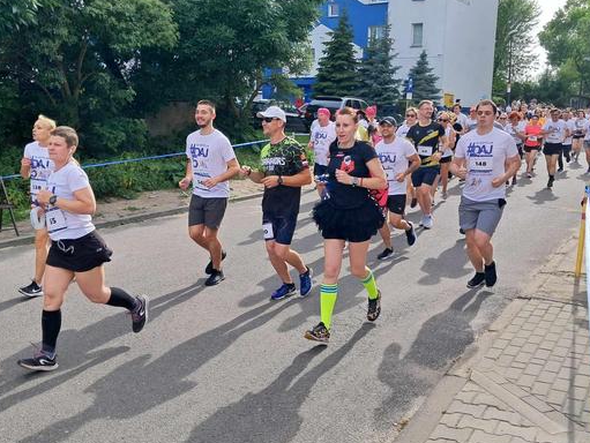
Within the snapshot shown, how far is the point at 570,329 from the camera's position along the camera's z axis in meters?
5.76

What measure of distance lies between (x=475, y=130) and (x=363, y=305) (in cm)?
235

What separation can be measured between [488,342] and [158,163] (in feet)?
37.0

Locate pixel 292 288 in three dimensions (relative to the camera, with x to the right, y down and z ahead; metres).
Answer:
(-0.02, 0.73, 7.00)

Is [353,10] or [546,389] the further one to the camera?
[353,10]

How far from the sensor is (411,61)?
151 ft

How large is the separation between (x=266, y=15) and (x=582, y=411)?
567 inches

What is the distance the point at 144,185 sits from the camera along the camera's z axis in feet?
45.8

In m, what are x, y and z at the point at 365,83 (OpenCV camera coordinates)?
(4.18, -8.17, 38.77)

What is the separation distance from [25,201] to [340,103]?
21.6m

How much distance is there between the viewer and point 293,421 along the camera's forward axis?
4.20 meters

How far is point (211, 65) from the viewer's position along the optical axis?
17161mm

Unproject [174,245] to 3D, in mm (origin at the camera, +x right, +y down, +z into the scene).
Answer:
(-1744, 345, 9479)

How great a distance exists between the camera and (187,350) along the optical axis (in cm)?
540

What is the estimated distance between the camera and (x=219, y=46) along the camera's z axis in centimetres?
1703

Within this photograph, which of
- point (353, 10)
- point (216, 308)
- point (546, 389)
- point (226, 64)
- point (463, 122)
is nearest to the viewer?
point (546, 389)

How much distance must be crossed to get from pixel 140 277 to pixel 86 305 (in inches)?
48.0

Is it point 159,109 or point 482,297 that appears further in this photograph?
point 159,109

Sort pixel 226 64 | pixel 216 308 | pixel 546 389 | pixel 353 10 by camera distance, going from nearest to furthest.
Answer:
pixel 546 389, pixel 216 308, pixel 226 64, pixel 353 10

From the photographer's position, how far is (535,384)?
15.1ft

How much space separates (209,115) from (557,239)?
19.9ft

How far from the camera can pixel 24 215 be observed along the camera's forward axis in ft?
35.6
